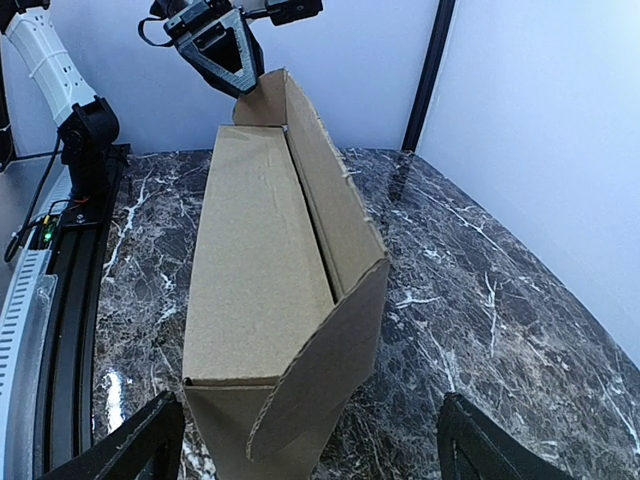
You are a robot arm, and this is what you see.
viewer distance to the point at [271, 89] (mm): 279
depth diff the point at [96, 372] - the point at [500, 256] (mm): -270
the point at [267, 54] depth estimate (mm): 652
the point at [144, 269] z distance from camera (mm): 380
